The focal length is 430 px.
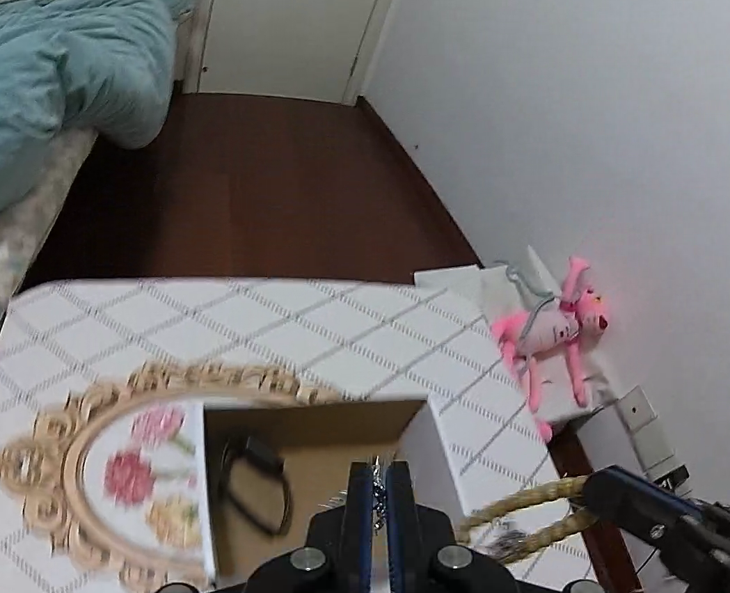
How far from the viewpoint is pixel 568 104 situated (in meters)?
0.921

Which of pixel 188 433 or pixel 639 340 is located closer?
pixel 188 433

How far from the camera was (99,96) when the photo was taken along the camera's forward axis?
58.2 cm

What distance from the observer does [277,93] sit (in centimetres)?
206.3

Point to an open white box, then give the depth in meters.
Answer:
(316, 481), 0.317 meters

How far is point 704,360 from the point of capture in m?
0.612

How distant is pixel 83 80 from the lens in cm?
51.4

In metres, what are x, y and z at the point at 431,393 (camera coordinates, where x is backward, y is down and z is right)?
(-0.418, 0.097, 0.067)

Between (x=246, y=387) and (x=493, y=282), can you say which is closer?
(x=246, y=387)

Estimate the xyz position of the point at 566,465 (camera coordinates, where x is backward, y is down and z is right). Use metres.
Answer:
(-0.909, 0.402, 0.500)

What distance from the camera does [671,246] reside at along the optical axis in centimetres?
68.9

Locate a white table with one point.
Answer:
(232, 321)

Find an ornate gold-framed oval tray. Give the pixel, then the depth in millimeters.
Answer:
[121, 481], 268 millimeters

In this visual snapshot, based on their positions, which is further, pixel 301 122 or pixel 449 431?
pixel 301 122

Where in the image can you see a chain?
[380,493]

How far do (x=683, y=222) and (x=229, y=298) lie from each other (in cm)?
80.8

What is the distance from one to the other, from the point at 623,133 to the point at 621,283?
34.2cm

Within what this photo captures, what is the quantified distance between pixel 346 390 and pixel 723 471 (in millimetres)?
740

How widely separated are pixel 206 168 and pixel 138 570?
4.648 ft

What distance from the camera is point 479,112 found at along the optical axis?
1.275 metres

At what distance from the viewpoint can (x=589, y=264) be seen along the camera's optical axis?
895 millimetres
